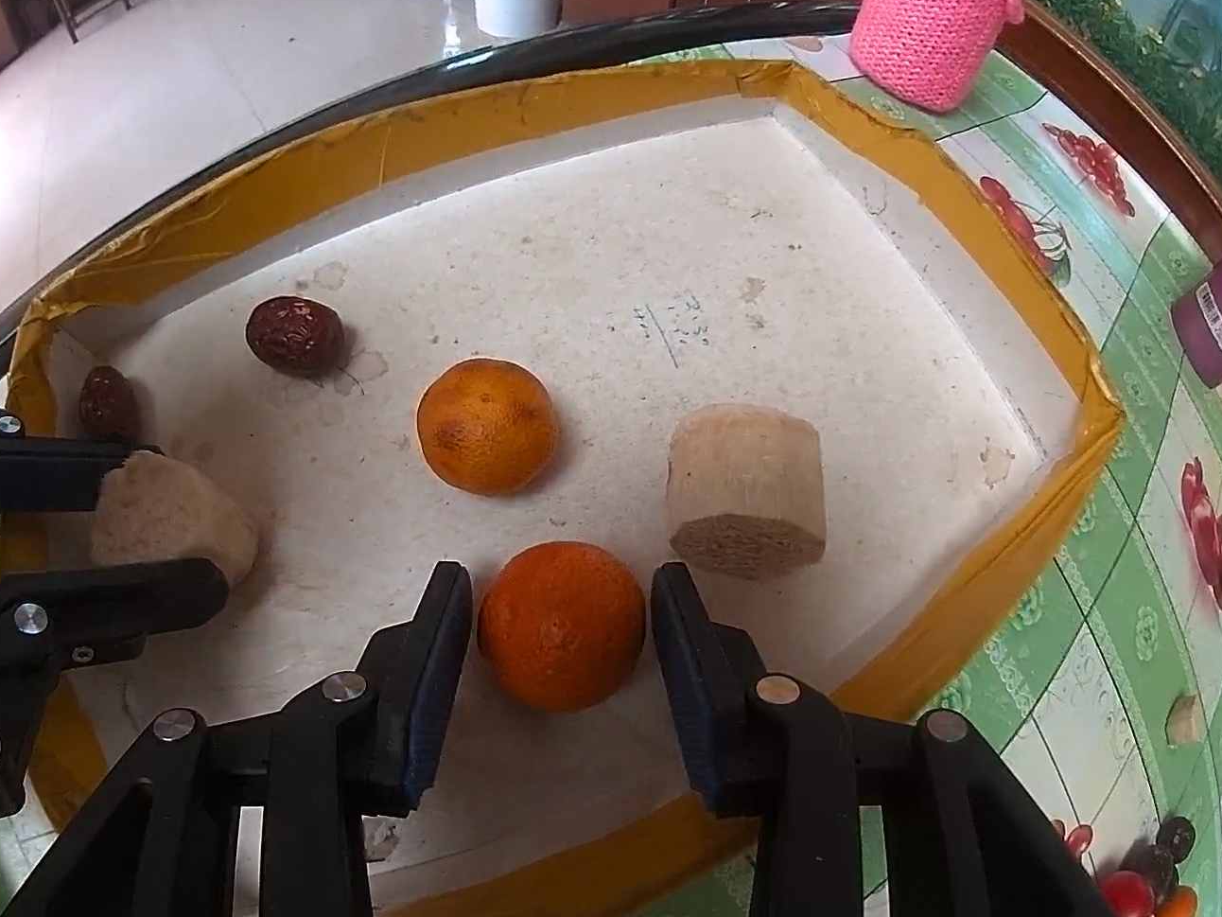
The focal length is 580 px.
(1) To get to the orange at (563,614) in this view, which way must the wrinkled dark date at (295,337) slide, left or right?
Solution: right
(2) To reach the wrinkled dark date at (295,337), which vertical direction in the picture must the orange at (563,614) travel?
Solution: up
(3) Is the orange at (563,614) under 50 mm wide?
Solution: yes
